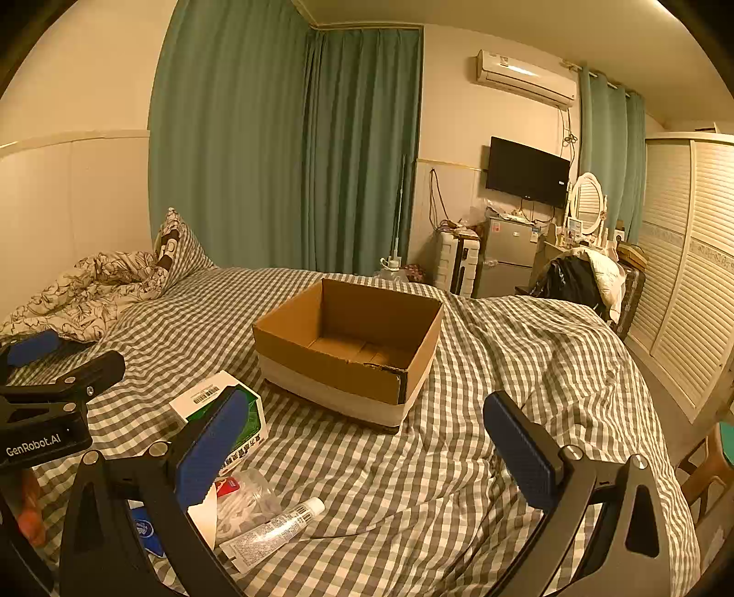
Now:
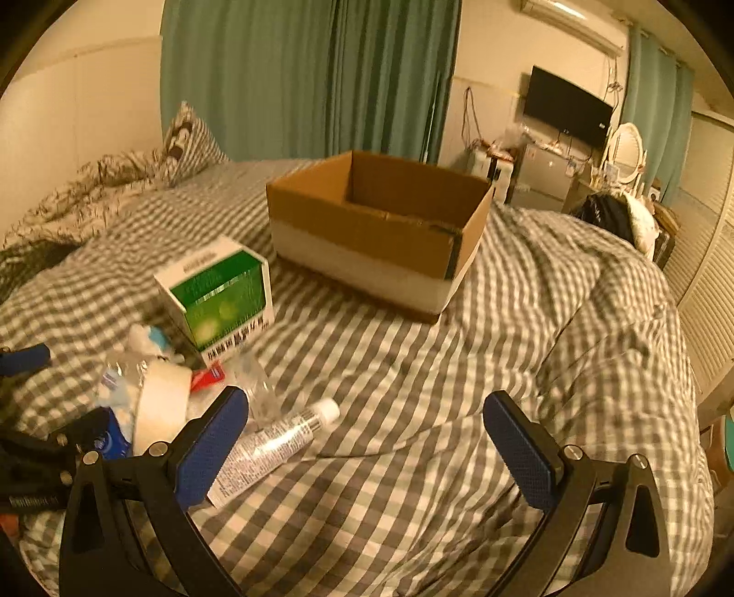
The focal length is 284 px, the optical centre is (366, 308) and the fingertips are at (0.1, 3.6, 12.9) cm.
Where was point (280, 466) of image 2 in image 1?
[284, 545]
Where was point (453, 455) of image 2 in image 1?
[412, 532]
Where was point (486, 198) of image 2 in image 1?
[435, 325]
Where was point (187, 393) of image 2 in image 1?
[216, 499]
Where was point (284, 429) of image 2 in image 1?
[285, 520]
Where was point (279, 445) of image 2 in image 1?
[282, 531]
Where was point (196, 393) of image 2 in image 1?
[221, 498]
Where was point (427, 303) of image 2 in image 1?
[387, 420]
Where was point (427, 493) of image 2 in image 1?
[392, 559]
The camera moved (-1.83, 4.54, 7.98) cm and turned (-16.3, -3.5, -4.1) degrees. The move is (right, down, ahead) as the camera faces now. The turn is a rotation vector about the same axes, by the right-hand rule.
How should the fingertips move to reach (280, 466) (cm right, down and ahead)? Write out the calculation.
In image 1: (284, 545)
Lens distortion: too large to triangulate
Depth by eye ~ 16.7 cm
Right of the camera ~ -5.9 cm
Down from the camera ~ 10.8 cm
Offset = (right, down, depth) - fingertips = (-5.9, 10.8, 16.7) - (0.1, 3.6, 12.9) = (-6.0, 7.2, 3.8) cm
Between the fingers? no
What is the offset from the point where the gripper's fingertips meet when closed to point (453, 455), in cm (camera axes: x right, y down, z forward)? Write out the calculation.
In image 1: (412, 532)
Lens distortion: too large to triangulate
Depth by eye ~ 18.1 cm
Right of the camera ~ 6.3 cm
Down from the camera ~ 10.7 cm
Offset = (right, down, depth) - fingertips = (6.3, 10.7, 18.1) - (0.1, 3.6, 12.9) = (6.2, 7.1, 5.2) cm
Between the fingers? no
